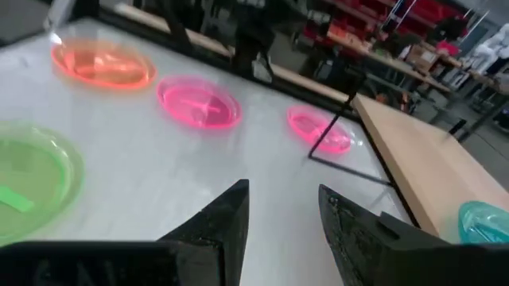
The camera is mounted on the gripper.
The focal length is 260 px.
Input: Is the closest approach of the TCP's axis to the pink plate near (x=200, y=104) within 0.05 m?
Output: nope
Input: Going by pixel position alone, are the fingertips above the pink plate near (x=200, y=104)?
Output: nope
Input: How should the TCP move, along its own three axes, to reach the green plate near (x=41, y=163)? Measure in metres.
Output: left by 0.239 m, down by 0.059 m and forward by 0.150 m
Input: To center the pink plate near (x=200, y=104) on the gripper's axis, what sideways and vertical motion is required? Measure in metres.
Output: left by 0.112 m and down by 0.042 m
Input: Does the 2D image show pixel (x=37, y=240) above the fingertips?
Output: nope
